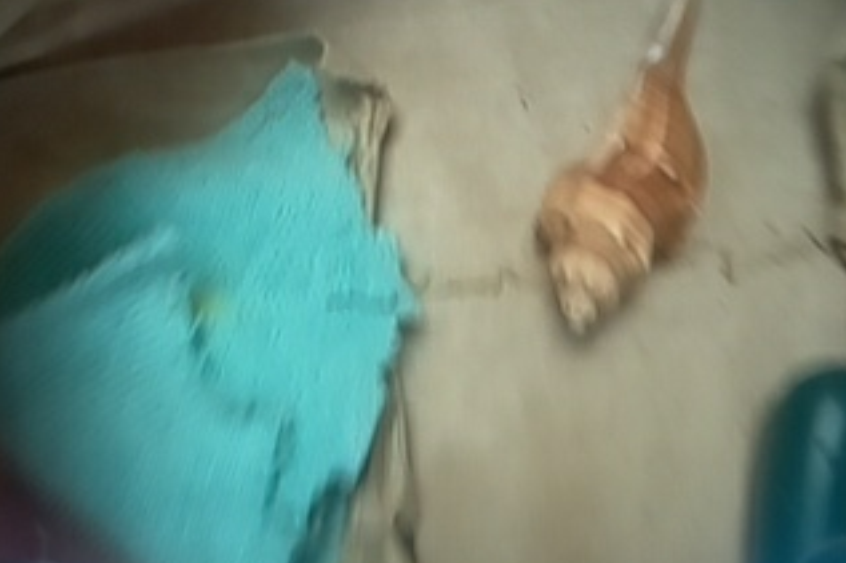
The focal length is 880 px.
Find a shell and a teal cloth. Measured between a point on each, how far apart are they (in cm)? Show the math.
Shell: at (620, 209), depth ≈ 16.7 cm
Teal cloth: at (174, 345), depth ≈ 15.9 cm
Offset across the image ≈ 8.6 cm
Depth offset = 16.7 − 15.9 = 0.8 cm
Straight-line distance = √(offset across the image² + depth offset²) = √(8.6² + 0.8²) = 8.6 cm
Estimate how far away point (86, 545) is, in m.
0.166
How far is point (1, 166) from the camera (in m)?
0.195
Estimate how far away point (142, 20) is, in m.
0.195
